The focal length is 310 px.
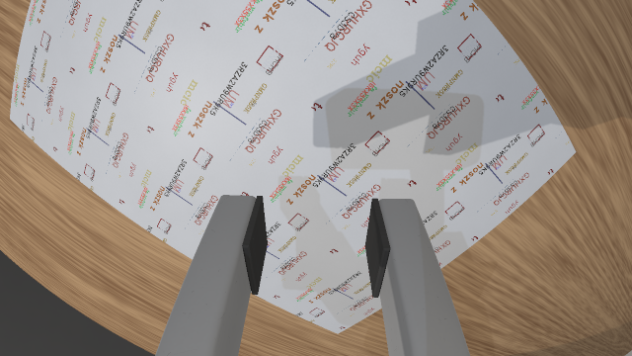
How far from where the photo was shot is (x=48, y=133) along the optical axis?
143 mm

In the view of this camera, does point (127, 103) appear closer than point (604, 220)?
Yes

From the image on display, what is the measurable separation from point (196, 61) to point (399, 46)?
87mm

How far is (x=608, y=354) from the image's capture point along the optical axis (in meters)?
0.305

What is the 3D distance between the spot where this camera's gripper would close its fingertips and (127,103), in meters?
0.113

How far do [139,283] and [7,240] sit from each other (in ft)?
0.654

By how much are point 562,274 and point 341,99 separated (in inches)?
8.77

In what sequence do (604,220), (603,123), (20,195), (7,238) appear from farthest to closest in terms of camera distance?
(7,238) > (20,195) > (604,220) > (603,123)

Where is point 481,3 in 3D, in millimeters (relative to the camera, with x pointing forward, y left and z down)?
(101, -69, -72)

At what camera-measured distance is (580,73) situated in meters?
0.109

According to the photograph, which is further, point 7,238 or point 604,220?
point 7,238

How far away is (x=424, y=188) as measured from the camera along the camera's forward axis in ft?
0.488

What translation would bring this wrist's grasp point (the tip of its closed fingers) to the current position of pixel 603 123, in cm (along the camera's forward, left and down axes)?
(2.0, -16.4, -4.6)

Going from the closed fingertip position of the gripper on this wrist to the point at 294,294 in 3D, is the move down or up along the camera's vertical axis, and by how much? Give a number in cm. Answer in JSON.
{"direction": "down", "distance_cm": 6.3}

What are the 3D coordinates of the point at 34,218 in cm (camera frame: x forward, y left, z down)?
(18.6, 24.3, 3.4)

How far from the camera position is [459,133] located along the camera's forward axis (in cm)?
13.3

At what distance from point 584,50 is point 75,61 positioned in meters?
0.261

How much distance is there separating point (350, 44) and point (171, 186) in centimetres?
11.7

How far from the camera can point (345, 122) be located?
134 millimetres

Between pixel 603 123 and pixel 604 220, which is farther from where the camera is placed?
pixel 604 220

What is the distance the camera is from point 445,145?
0.447 feet

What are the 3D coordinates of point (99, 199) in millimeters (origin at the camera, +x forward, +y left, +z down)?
(167, 141, 14)

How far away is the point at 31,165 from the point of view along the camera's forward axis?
158 millimetres

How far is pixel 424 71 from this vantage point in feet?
0.392

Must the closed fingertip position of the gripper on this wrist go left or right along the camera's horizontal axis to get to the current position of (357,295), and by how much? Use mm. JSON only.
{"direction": "right", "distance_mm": 28}

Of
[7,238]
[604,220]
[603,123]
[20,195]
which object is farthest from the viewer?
[7,238]

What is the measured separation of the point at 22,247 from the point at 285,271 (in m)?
0.291
